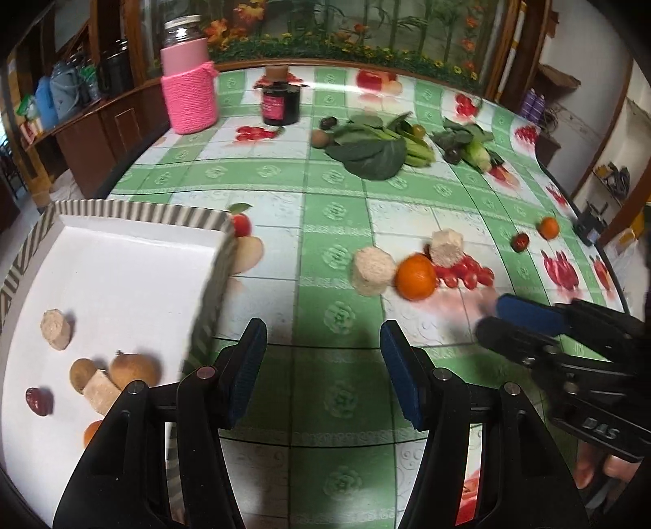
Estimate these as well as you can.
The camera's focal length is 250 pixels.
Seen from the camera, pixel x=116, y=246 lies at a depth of 16.0 centimetres.
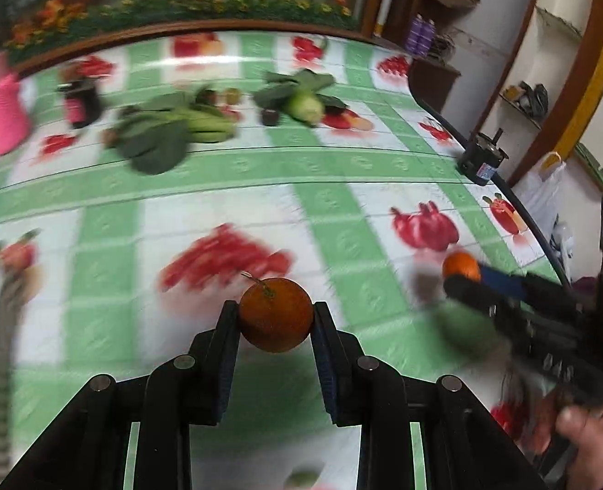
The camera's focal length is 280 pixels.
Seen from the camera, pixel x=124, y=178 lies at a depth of 22.5 centimetres.
